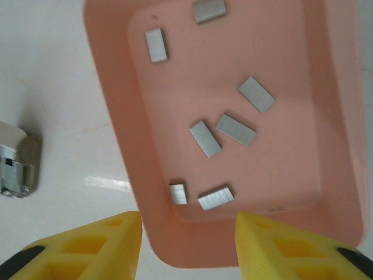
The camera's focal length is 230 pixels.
* **horizontal and vertical end effector correction for the shallow pink plastic tray seen at column 114, row 115 (cm; positive means right and up):** -4.4, +2.4
* **the shallow pink plastic tray seen at column 114, row 115 along-axis offset from the fingertips (cm):** 5.8
